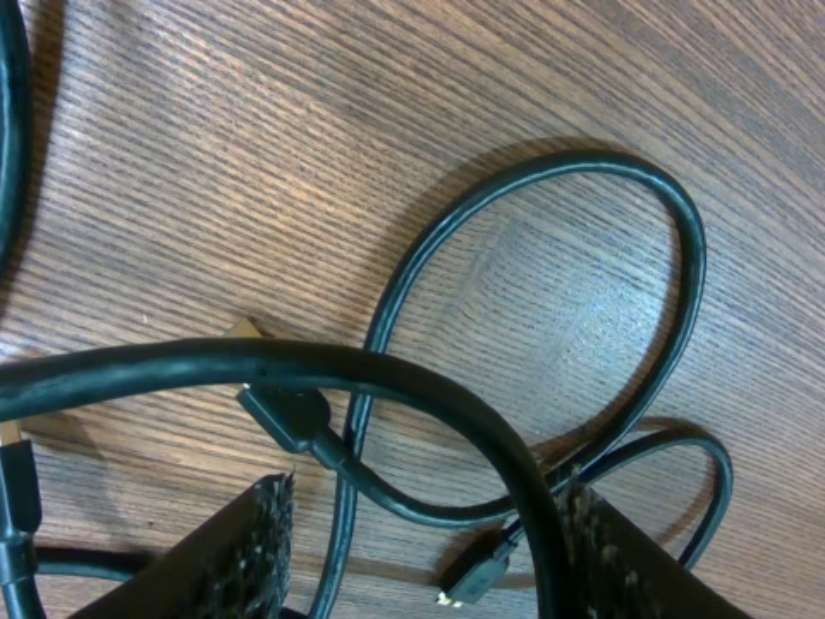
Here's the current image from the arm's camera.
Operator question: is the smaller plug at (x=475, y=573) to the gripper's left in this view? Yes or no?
no

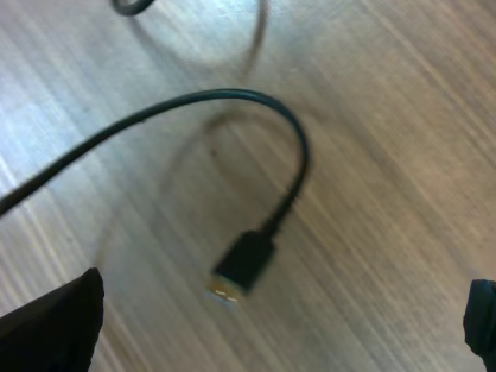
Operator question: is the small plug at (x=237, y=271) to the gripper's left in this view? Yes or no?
yes

